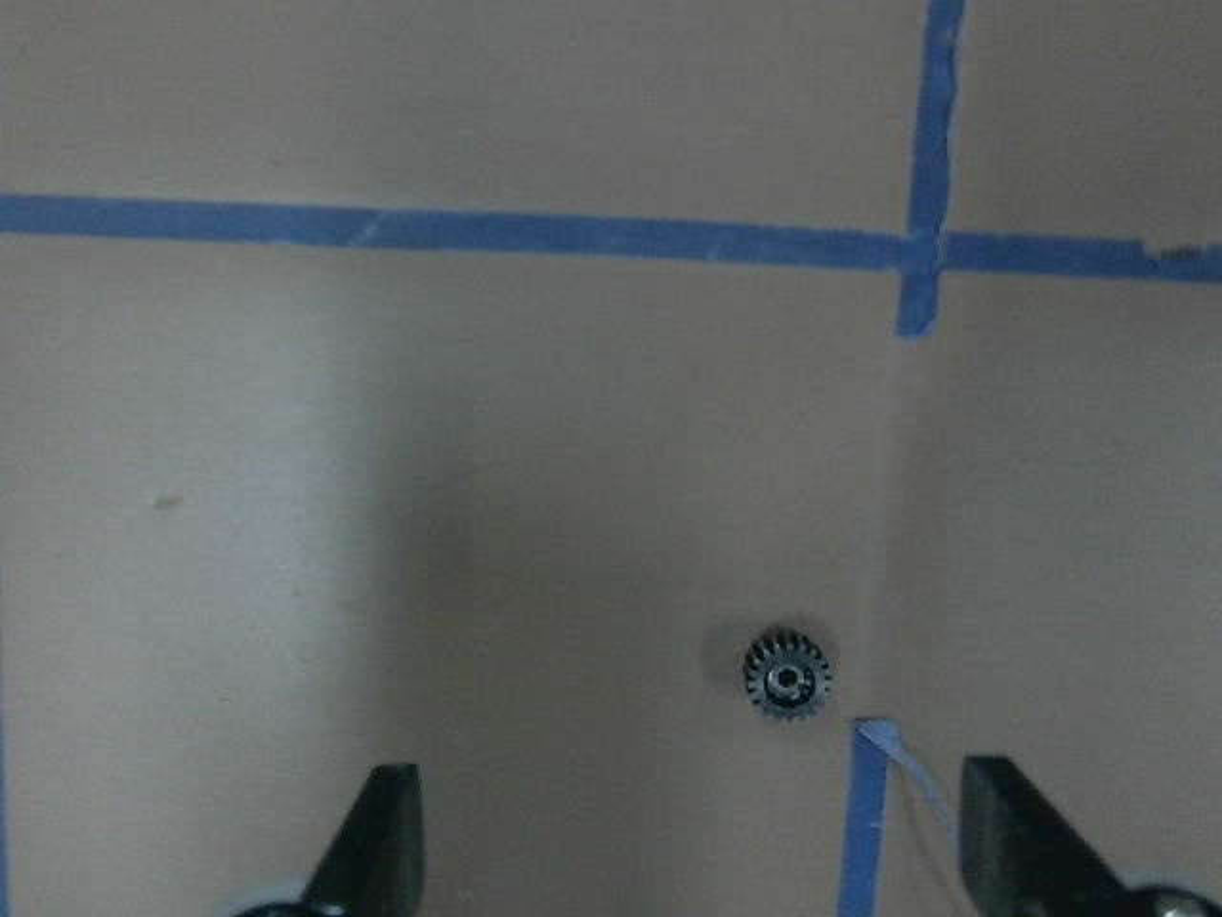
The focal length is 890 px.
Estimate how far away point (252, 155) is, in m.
0.222
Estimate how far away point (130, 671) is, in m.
0.240
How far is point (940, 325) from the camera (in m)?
0.224
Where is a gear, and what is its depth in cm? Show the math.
Position in the image: (787, 669)
Opposite edges: (743, 675), (831, 675)
Size in pixels = 831 − 743 = 88 px
True size ≈ 2.3 cm
Distance from the camera = focal length × true size ÷ size in pixels = 890 × 2.3 ÷ 88 = 23.3 cm
